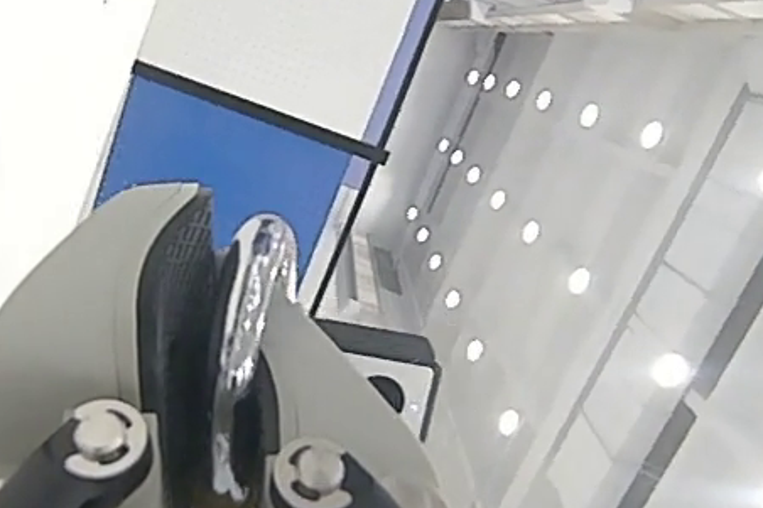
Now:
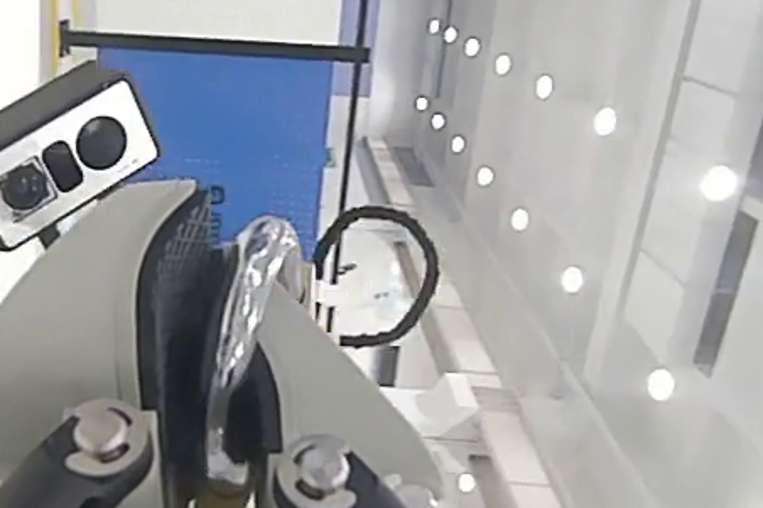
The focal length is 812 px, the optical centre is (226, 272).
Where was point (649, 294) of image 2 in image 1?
[576, 457]
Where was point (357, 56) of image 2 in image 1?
[375, 156]
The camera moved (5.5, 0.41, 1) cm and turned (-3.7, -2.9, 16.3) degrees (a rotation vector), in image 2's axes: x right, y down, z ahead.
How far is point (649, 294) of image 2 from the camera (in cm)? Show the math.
Match in image 1: (576, 457)
Lens distortion: small
Without the rotation = (576, 457) rotated by (3.7, 2.9, -16.3) degrees = (654, 295)
Disparity in x = 654 - 649 = 5 px, too small to triangulate
Estimated depth ≈ 966.2 cm
